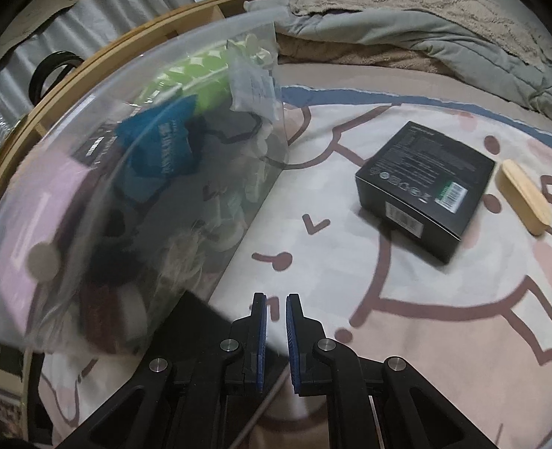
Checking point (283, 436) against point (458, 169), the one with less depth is point (283, 436).
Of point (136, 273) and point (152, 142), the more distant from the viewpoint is point (136, 273).
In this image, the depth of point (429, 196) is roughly 135 mm.
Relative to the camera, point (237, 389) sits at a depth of 59 mm.
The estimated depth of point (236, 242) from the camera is 239 mm.
